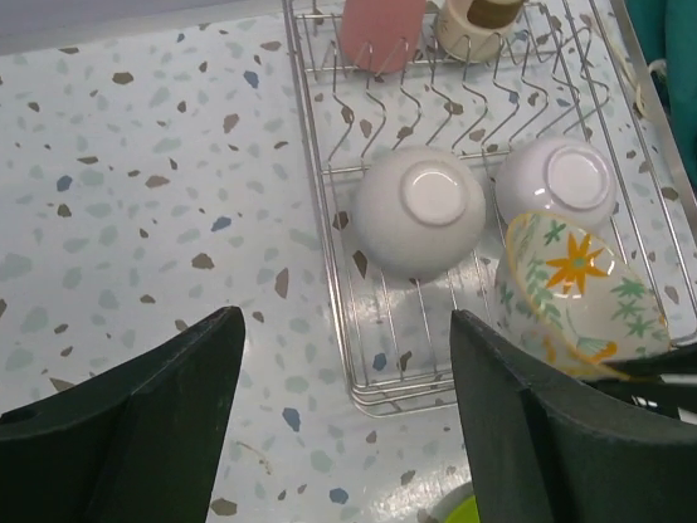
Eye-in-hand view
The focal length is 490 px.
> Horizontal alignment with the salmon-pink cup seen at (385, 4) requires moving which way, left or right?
right
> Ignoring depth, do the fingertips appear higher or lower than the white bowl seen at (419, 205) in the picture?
lower
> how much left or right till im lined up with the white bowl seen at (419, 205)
right by 1.8 in
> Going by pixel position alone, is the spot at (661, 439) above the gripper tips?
no
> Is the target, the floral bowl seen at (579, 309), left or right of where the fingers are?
right
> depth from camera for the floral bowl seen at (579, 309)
11.3 in
